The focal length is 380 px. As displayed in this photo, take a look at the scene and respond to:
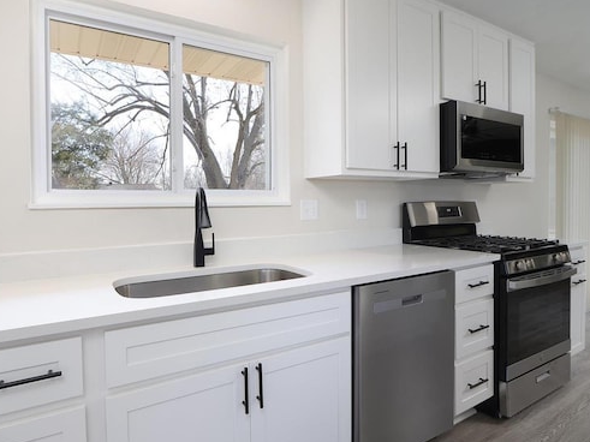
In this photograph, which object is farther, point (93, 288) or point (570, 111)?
point (570, 111)

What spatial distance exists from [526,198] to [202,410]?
3.61 metres

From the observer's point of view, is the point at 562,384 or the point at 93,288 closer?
the point at 93,288

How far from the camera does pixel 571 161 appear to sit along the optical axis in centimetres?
416

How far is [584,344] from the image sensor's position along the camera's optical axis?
10.5ft

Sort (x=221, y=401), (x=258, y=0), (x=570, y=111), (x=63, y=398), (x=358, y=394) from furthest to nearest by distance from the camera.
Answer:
(x=570, y=111), (x=258, y=0), (x=358, y=394), (x=221, y=401), (x=63, y=398)

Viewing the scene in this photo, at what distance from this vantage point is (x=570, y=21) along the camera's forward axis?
272 cm

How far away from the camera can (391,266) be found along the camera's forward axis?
174 cm

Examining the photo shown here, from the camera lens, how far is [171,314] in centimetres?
109

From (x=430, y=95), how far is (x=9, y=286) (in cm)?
233

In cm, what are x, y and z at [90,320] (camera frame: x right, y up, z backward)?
(-55, -27, -97)

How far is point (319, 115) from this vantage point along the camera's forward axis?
2103 mm

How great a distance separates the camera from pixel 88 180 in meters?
1.67

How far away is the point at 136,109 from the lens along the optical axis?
70.9 inches

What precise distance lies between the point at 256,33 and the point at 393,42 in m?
0.75

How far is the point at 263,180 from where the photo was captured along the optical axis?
86.3 inches

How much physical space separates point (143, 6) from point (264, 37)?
2.10ft

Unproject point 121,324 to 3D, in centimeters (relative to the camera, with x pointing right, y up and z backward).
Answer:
(-50, -30, -104)

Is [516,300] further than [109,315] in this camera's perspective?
Yes

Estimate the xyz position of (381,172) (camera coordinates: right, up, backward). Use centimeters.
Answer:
(47, 27, -211)

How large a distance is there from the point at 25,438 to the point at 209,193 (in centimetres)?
130

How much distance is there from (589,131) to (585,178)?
0.52 m

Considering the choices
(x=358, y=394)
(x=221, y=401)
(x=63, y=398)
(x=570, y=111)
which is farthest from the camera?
(x=570, y=111)
